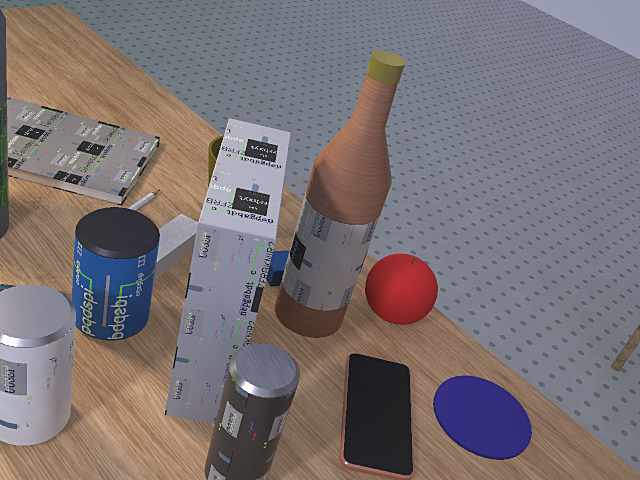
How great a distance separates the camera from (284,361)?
1.772ft

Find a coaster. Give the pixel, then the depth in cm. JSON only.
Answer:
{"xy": [482, 417], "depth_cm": 72.5}

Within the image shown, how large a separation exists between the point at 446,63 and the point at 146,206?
10.623ft

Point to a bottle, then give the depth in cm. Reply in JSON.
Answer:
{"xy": [340, 210], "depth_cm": 66.7}

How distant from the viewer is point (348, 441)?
2.149ft

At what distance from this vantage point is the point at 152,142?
96.5 cm

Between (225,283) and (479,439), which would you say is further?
(479,439)

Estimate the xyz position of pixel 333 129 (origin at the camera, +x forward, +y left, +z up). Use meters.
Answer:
(2.940, -0.055, 0.449)

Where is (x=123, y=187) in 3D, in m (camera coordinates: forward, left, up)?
(0.869, 0.236, 0.063)

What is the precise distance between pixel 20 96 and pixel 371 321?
58.9 cm

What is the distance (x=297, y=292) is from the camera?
73.6cm

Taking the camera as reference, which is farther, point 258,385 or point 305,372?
point 305,372

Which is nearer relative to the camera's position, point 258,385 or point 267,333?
point 258,385

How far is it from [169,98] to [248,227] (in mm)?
639

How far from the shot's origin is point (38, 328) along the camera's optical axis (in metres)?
0.524

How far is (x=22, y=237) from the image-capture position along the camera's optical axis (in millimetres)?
778

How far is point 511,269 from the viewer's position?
244.0 cm

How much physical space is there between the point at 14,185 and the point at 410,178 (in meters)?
2.057

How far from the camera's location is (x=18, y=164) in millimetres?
856
